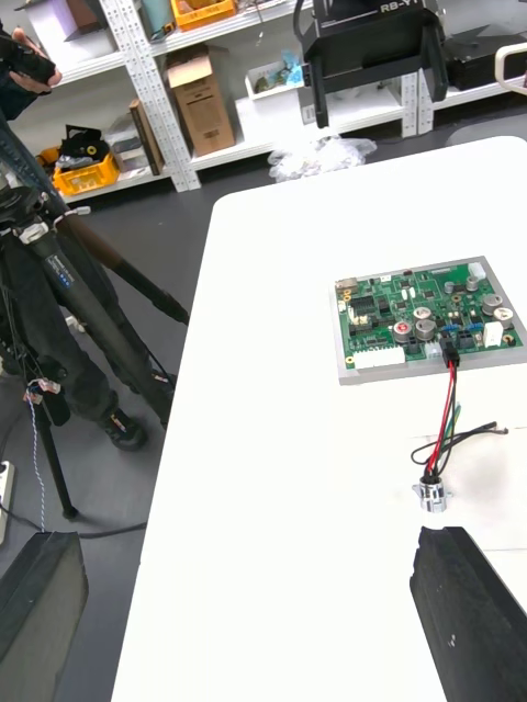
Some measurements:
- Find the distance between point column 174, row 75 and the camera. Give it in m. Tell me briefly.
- Somewhere near 2.28 m.
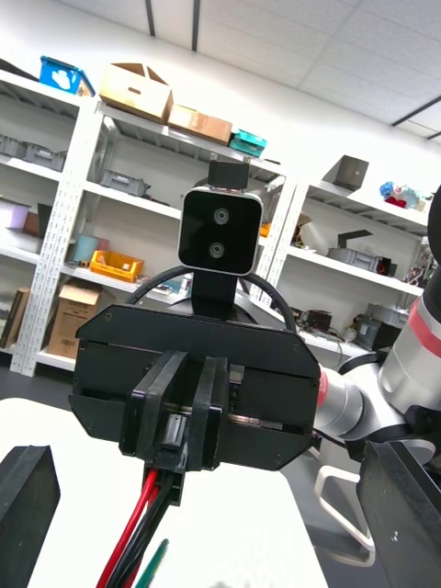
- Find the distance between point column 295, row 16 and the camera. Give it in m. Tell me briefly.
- Somewhere near 2.18 m.
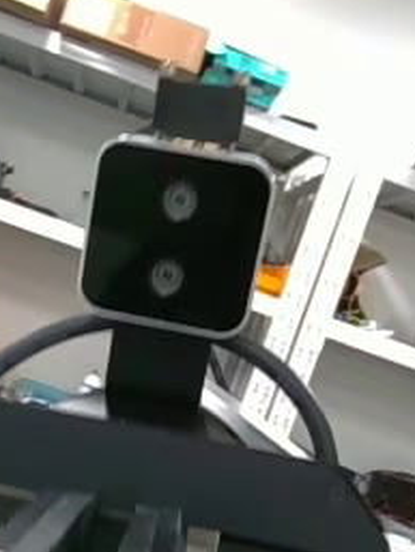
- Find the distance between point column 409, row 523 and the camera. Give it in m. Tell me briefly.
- Somewhere near 2.92 m.
